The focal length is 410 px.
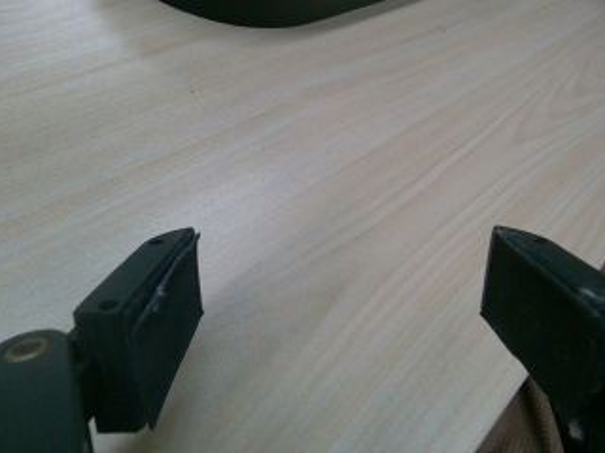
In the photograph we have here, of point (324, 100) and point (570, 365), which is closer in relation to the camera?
point (570, 365)

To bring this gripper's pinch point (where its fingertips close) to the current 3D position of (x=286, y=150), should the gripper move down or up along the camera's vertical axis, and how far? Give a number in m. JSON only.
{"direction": "up", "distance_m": 0.037}

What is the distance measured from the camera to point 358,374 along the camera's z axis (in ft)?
0.43

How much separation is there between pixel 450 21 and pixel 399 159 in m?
0.12

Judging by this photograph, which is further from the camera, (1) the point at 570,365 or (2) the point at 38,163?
(2) the point at 38,163

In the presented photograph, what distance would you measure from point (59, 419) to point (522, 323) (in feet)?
0.27

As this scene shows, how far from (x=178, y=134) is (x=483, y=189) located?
13.6 cm

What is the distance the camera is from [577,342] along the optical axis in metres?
0.07

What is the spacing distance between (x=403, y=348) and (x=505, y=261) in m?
0.07

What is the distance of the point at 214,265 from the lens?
0.13 metres

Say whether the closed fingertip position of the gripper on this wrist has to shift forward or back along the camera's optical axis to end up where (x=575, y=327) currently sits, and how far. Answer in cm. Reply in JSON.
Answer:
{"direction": "back", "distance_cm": 4.4}

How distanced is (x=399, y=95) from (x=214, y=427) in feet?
0.54

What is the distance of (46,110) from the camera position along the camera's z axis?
0.14 meters

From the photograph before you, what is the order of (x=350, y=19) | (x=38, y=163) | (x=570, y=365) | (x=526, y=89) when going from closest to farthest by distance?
(x=570, y=365), (x=38, y=163), (x=350, y=19), (x=526, y=89)

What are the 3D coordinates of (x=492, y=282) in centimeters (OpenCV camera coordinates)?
(4.3, 1.3, 9.3)

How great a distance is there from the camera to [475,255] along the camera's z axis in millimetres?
170

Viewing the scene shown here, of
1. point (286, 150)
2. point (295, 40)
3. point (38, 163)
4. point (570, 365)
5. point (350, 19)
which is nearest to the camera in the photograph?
point (570, 365)

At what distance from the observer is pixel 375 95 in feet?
0.64

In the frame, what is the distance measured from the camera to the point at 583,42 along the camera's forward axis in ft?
0.95

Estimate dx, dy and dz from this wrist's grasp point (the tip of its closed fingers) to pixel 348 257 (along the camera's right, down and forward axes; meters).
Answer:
(0.007, 0.005, 0.038)

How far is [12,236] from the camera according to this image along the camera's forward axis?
0.390 feet

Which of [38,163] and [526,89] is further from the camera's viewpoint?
[526,89]

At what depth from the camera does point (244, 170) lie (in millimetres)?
153

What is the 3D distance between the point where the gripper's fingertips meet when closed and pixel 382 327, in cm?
4.5

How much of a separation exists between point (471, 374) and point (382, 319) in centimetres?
3.8

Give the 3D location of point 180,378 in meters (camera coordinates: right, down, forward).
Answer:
(-0.035, 0.043, 0.116)

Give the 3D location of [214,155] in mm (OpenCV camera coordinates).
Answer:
(-33, -26, 152)
